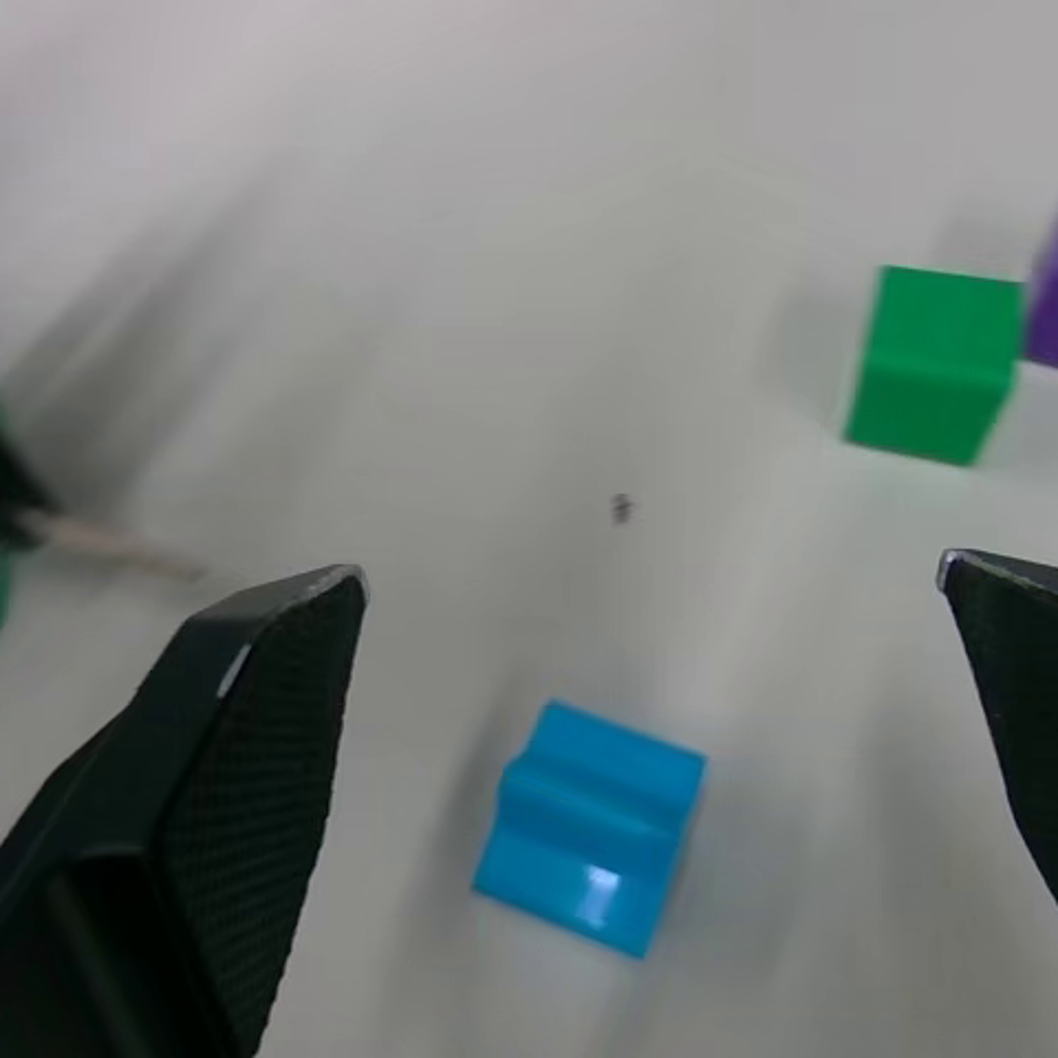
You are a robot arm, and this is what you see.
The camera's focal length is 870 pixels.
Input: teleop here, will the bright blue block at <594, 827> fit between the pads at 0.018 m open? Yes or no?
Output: no
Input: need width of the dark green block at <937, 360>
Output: That'd be about 3.0 cm.
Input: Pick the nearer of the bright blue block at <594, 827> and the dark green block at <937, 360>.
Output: The nearer one is the bright blue block.
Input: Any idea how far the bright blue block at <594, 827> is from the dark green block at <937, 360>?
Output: Close to 11.2 cm.
